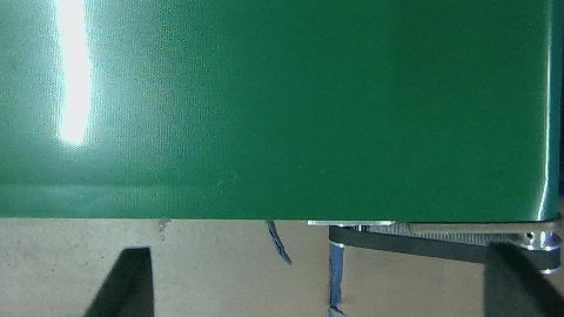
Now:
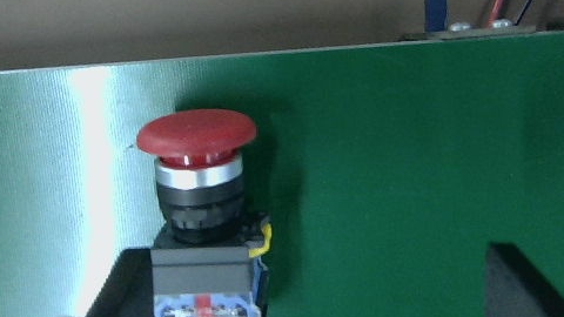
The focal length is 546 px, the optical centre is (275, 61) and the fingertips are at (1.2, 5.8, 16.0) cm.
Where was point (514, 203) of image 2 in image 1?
[364, 56]
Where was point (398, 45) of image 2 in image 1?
out of view
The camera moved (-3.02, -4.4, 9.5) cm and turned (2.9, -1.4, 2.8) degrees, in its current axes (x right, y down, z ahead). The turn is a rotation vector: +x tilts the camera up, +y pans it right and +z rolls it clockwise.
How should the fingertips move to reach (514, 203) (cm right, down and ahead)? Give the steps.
In image 1: (364, 56)
Lens distortion: small
Corrected for the turn = (364, 56) rotated by (-2.9, 1.4, -2.8) degrees = (378, 79)
Parallax in x = 378 - 514 = -136 px
Pixels from centre = 378 - 275 = 103 px
Depth = (focal length · move right - pixels from centre · move ahead) / parallax = (546 · (-3.02) - 103 · 9.5) / (-136) = (-1648.92 - 978.5) / (-136) = -2627.42 / (-136) = 19.3 cm
Right of the camera = (x - centre x) · depth / focal length = (514 - 275) · 19.3 / 546 = 8.4 cm
Down from the camera = (y - centre y) · depth / focal length = (203 - 61) · 19.3 / 546 = 5.0 cm
Offset = (right, down, depth) - fingertips = (8.4, 5.0, 19.3) - (1.2, 5.8, 16.0) = (7.2, -0.8, 3.3) cm
Between the fingers? no
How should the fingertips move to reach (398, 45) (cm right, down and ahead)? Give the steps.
In image 1: out of view, so can't triangulate
Depth ≈ 19.4 cm
Right of the camera = (x - centre x) · depth / focal length = (398 - 275) · 19.4 / 546 = 4.4 cm
Down from the camera = (y - centre y) · depth / focal length = (45 - 61) · 19.4 / 546 = -0.6 cm
Offset = (right, down, depth) - fingertips = (4.4, -0.6, 19.4) - (1.2, 5.8, 16.0) = (3.2, -6.4, 3.4) cm
Between the fingers? no
